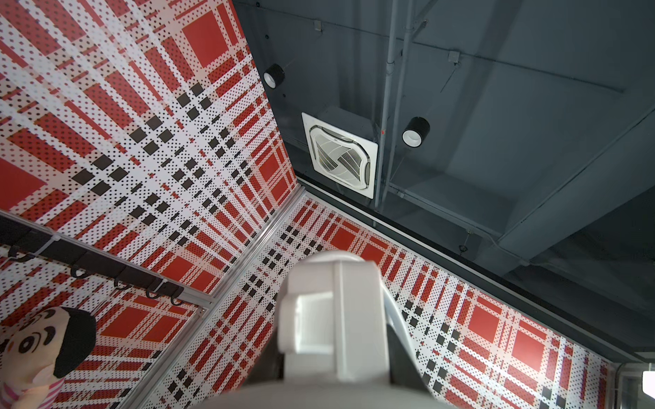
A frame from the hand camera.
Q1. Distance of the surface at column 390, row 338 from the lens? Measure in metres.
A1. I'd say 0.08 metres.

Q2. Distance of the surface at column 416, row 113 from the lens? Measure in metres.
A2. I'd say 2.73 metres.

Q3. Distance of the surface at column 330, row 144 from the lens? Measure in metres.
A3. I'd say 2.69 metres.

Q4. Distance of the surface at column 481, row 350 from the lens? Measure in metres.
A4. I'd say 0.64 metres.

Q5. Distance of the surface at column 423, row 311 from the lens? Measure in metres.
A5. I'd say 0.70 metres.

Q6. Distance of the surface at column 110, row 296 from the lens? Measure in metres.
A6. I'd say 0.52 metres.

